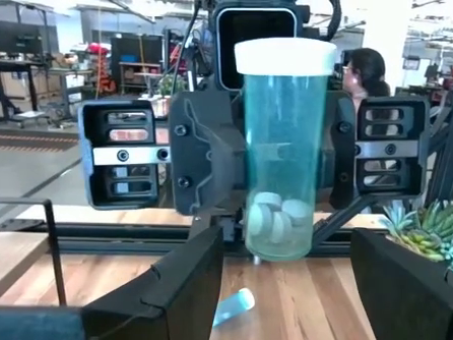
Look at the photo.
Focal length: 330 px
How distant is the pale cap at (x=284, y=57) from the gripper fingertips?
Roughly 0.06m.
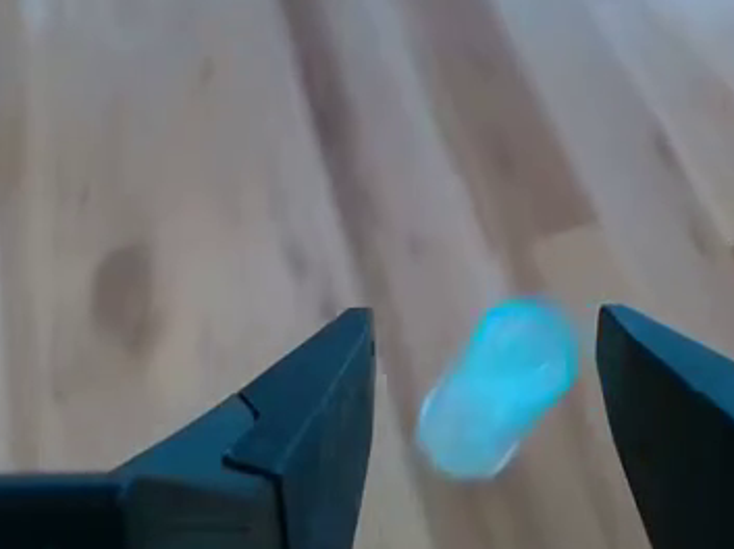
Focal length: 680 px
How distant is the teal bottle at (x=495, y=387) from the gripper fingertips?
Roughly 0.03m.
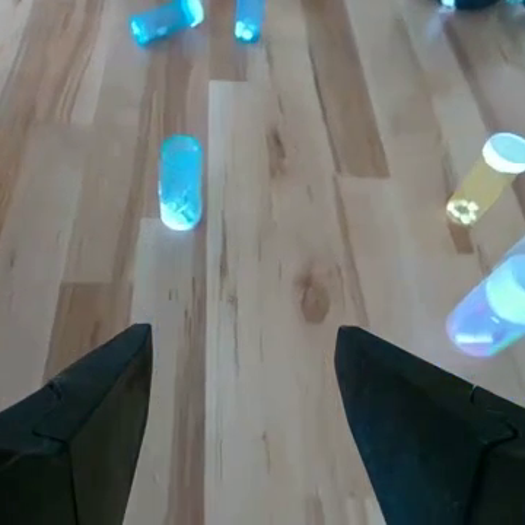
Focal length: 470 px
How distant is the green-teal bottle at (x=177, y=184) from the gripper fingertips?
Roughly 0.18m.
